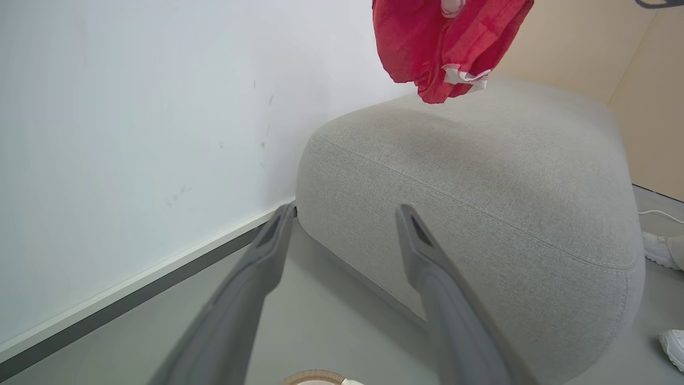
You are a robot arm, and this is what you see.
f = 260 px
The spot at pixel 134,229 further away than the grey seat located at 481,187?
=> yes
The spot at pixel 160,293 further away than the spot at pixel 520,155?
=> yes
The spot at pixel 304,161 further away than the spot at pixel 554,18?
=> no
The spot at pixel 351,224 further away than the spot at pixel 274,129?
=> no
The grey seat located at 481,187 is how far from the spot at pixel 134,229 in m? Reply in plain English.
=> That's roughly 0.570m.
